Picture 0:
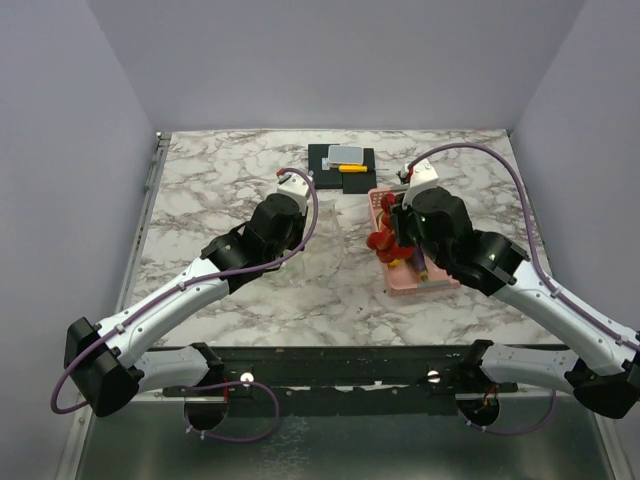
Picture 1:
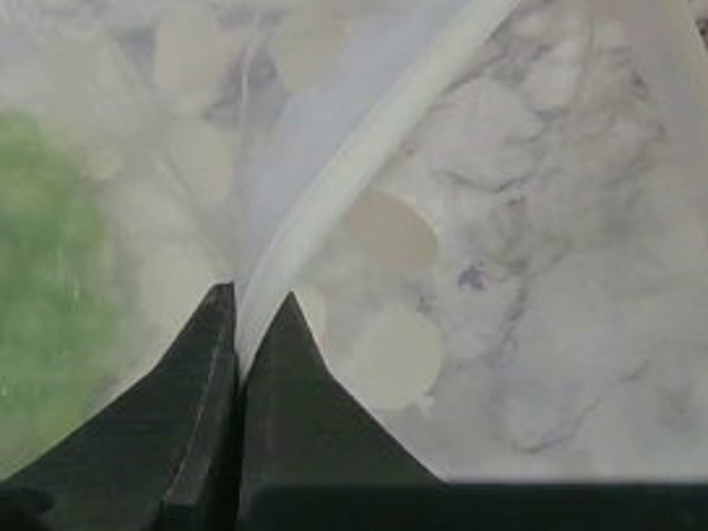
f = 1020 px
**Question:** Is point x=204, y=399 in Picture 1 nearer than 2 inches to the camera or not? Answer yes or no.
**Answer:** no

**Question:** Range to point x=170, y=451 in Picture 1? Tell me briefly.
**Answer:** 3.4 inches from the camera.

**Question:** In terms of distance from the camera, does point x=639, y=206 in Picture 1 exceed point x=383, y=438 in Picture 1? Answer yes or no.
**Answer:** yes

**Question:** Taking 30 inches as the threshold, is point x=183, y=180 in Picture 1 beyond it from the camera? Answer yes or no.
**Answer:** no

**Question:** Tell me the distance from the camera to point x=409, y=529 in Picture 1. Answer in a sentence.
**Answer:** It's about 1.3 inches away.

